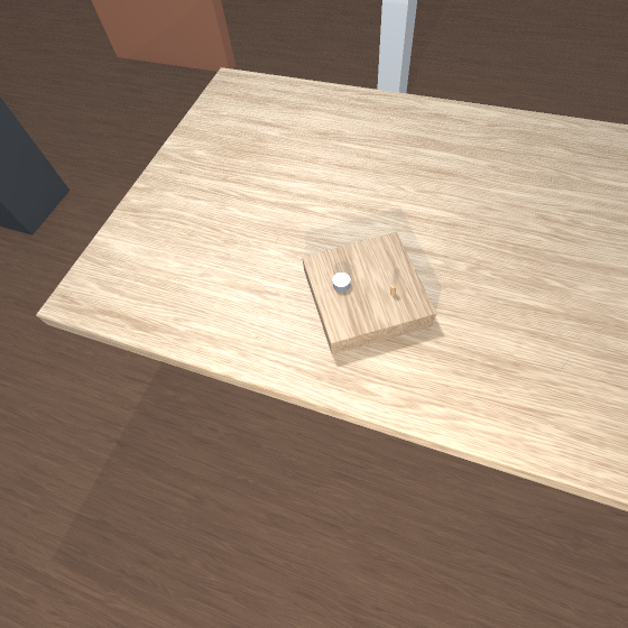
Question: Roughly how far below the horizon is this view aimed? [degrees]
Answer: 60

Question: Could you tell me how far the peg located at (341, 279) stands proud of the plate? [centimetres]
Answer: 1.2

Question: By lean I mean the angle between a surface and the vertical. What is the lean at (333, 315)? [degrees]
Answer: 90

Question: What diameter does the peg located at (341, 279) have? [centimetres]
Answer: 2.1

